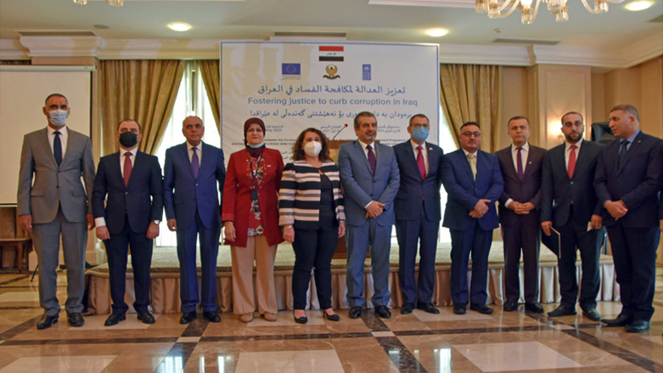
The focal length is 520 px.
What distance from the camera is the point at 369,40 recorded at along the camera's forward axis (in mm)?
7293

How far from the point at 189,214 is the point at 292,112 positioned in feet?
10.9

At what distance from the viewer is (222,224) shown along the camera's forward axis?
3906 mm

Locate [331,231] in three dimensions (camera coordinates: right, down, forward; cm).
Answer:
(0, 33, 382)

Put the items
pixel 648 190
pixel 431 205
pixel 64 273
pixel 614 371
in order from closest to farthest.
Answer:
pixel 614 371 < pixel 648 190 < pixel 431 205 < pixel 64 273

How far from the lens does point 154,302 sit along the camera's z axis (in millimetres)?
4223

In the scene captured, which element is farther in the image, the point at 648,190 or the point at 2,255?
the point at 2,255

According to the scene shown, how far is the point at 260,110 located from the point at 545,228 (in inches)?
161

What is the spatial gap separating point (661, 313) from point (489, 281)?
130 centimetres

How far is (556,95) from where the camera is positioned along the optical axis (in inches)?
297

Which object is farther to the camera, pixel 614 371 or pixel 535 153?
pixel 535 153

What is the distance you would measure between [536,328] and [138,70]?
240 inches

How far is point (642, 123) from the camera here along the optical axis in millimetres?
7727

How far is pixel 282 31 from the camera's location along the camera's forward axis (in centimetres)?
685

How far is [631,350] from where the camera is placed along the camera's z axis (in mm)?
3094

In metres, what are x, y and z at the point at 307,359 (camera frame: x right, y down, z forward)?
(-0.13, 0.98, 2.95)

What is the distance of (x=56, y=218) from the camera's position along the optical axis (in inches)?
148

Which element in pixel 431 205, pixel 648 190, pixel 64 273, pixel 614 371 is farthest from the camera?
pixel 64 273

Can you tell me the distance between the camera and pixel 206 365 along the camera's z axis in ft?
9.36

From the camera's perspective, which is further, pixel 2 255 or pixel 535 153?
pixel 2 255

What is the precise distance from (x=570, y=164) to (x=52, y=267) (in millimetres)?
3892

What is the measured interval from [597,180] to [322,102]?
3.93 m

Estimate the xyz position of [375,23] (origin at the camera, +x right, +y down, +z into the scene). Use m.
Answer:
(0.55, -2.03, 6.53)
